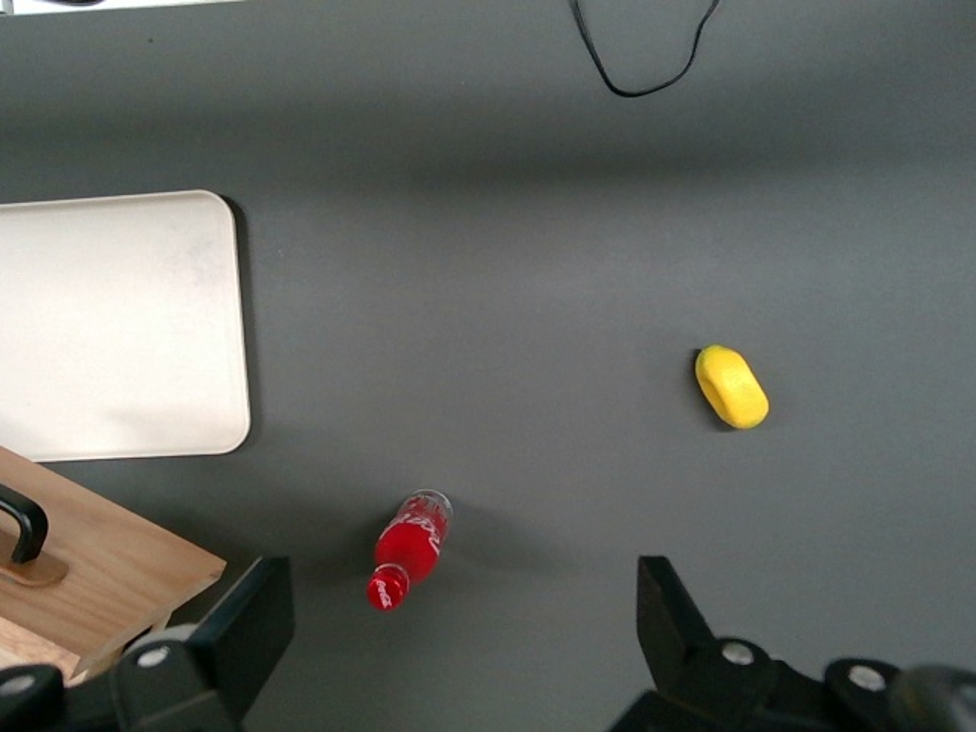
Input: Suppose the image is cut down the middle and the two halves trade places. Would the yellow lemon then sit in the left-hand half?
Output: yes
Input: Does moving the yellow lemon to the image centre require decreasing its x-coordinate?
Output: yes
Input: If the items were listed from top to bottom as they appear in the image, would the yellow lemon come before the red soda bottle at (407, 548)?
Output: yes
